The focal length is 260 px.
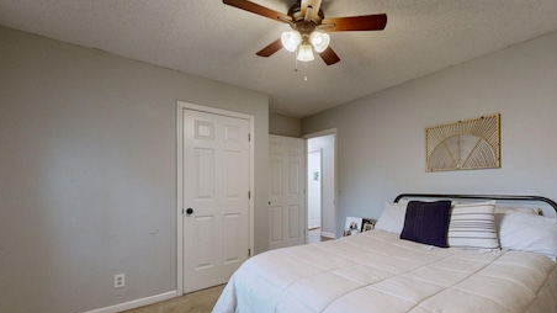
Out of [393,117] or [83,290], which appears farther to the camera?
[393,117]

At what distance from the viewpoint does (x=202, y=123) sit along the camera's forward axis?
10.7ft

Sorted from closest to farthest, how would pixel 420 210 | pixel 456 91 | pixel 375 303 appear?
pixel 375 303, pixel 420 210, pixel 456 91

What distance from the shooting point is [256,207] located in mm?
3524

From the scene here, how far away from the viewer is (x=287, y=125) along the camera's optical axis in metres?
4.80

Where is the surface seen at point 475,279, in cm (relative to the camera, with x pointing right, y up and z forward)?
(103, -64, 117)

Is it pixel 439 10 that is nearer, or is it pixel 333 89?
pixel 439 10

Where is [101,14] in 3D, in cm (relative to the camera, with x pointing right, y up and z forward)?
(-126, 103, 228)

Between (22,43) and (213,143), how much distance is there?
1.67 m

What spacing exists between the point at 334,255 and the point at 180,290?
2026 mm

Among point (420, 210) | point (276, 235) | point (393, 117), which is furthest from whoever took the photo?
point (276, 235)

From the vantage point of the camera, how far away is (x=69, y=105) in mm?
2672

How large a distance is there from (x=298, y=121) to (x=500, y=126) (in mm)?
3219

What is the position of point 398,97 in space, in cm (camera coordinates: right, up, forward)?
(153, 72, 317)

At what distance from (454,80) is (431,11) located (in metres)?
1.05

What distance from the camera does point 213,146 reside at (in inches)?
131

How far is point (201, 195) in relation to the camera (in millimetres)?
3175

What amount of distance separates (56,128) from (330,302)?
273 cm

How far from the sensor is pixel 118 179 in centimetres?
279

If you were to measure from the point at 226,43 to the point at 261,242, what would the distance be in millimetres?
2387

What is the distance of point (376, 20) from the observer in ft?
5.32

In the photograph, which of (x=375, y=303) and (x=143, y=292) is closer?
(x=375, y=303)

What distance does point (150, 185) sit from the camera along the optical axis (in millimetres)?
2925
